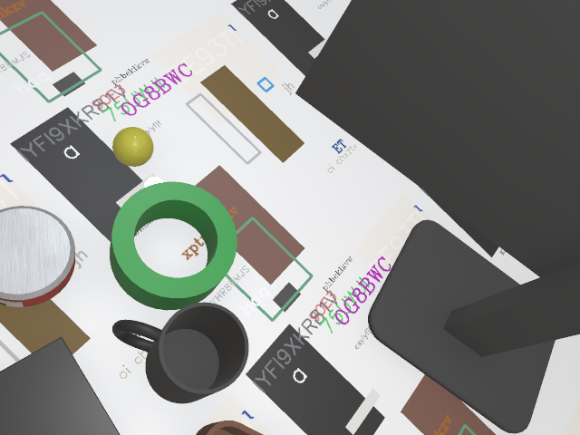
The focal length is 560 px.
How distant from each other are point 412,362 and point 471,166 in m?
0.24

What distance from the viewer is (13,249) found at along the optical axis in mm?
476

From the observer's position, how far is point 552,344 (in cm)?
65.8

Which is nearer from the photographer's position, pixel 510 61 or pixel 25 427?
pixel 510 61

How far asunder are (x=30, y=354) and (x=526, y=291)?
43.9 cm

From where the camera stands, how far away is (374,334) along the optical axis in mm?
591

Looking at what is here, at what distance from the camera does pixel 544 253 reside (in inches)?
18.94

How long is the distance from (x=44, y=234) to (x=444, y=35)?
366 mm

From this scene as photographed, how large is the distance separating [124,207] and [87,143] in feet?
0.35

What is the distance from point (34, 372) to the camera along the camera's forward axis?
0.46 metres

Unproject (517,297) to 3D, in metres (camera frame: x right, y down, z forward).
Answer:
(0.214, 0.076, 0.519)

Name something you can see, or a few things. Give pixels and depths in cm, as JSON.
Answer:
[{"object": "monitor", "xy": [528, 172], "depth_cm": 42.3}, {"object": "can", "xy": [21, 256], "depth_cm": 47.6}, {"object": "mug", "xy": [190, 351], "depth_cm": 52.4}]

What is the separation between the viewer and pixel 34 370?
0.46m

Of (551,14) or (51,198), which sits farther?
(51,198)

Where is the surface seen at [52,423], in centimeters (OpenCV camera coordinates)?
(-19.1, 16.6, 45.1)

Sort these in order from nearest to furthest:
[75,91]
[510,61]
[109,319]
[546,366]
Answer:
[510,61] < [109,319] < [75,91] < [546,366]

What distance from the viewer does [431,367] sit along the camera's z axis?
1.950 ft

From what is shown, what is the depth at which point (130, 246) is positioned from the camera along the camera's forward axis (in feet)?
1.63
